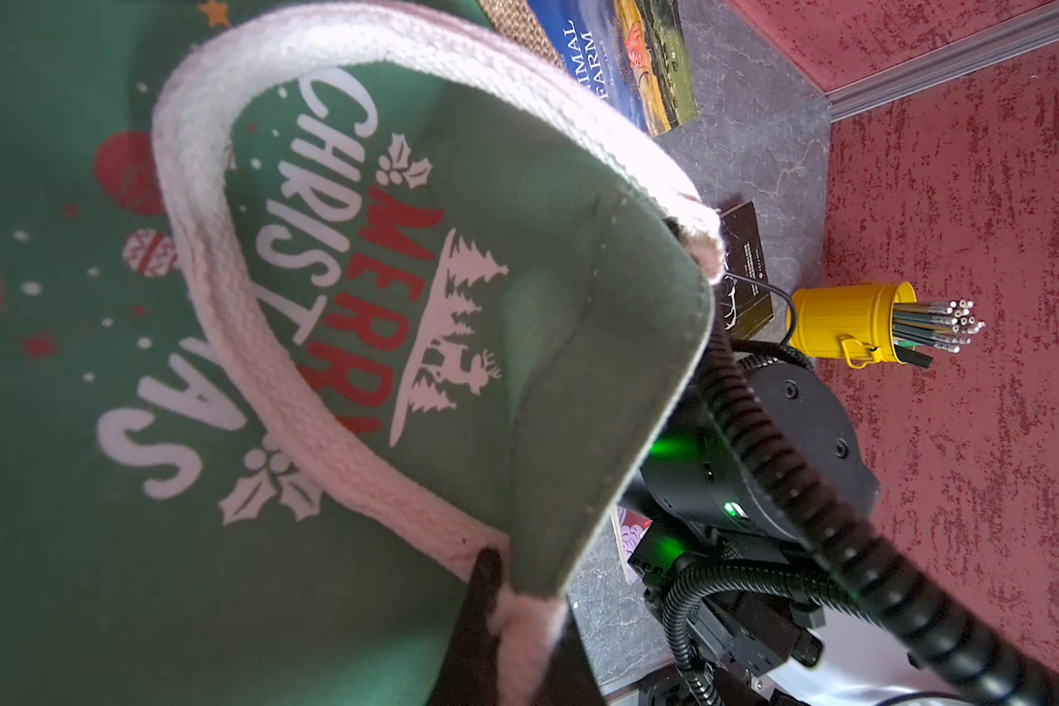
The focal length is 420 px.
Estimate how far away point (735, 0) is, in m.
0.53
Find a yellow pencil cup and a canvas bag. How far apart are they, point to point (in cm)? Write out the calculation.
Yellow pencil cup: pixel (846, 316), depth ~ 52.5 cm
Canvas bag: pixel (147, 562), depth ~ 9.9 cm
Gap across the image ~ 51.1 cm
Depth gap = 52.5 - 9.9 = 42.6 cm
Total distance = sqrt(gap across the image**2 + depth gap**2) = sqrt(51.1**2 + 42.6**2) = 66.5 cm
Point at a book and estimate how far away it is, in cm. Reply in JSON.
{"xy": [606, 6], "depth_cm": 38.1}
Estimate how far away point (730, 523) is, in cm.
16.1
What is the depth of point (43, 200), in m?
0.10
